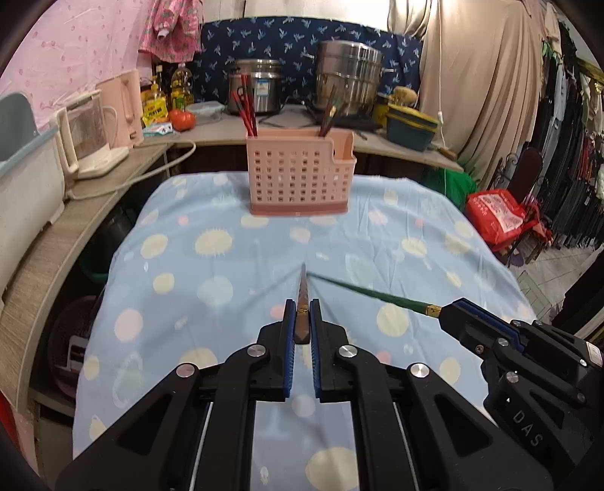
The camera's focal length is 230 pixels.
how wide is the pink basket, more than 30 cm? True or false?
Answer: False.
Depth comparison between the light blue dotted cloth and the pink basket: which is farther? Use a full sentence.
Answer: Of the two, the light blue dotted cloth and the pink basket, the farther is the pink basket.
